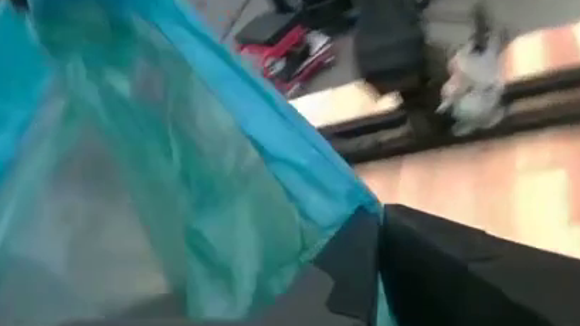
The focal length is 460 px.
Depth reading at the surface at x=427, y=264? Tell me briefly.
Approximately 7.6 cm.
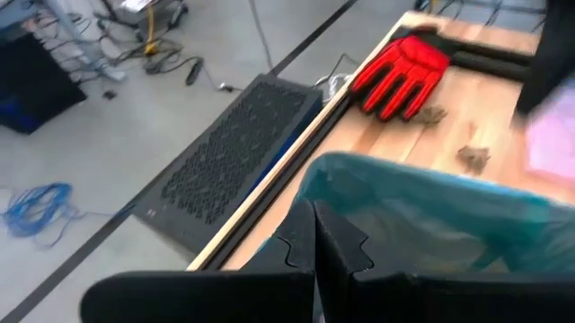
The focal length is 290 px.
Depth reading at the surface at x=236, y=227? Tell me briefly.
Approximately 43.5 cm.
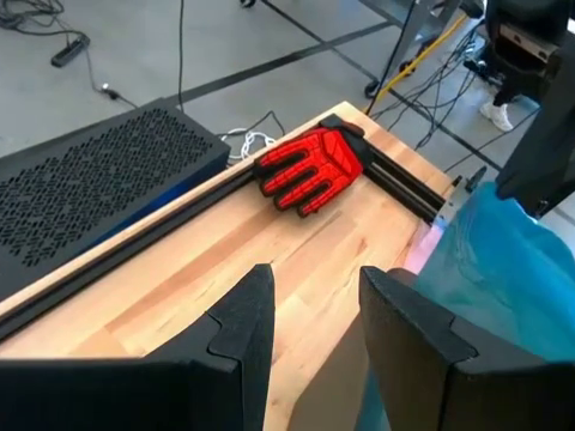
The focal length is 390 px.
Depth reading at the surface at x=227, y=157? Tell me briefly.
Approximately 100.4 cm.
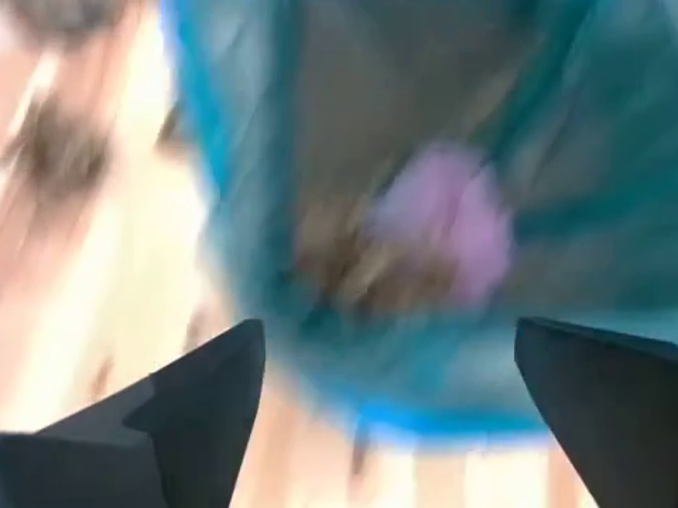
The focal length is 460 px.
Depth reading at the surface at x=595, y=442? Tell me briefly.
Approximately 7.6 cm.
